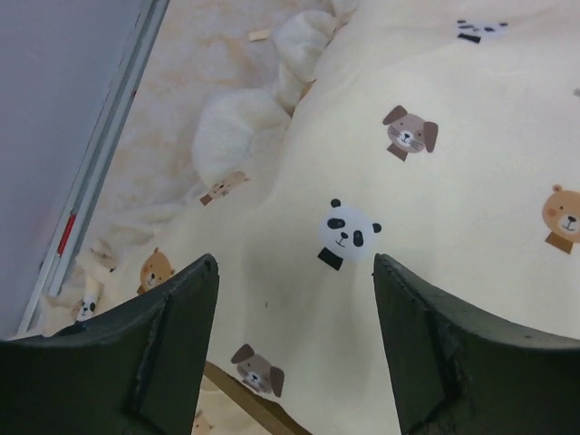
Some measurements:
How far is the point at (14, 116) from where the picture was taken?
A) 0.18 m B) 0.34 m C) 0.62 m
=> B
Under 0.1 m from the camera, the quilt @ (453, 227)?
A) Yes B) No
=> B
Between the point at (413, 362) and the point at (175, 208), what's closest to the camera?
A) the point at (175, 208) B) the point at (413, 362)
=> B
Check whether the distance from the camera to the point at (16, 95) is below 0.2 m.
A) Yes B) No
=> B
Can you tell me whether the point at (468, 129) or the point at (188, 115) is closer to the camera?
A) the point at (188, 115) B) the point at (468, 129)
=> B
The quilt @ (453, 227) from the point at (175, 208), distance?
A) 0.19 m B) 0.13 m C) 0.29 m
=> C
